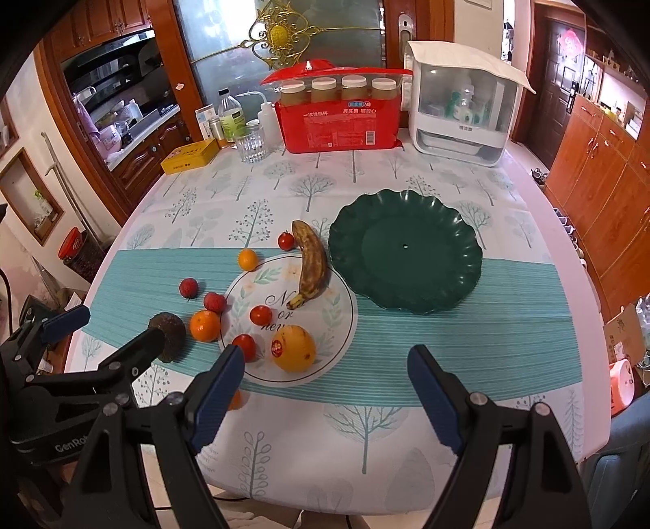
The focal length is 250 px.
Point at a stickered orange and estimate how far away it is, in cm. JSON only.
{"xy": [293, 348], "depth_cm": 25.9}
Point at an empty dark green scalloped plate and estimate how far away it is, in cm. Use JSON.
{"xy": [404, 252], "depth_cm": 36.5}
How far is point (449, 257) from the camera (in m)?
0.35
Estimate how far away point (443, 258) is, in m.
0.35
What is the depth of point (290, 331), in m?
0.27
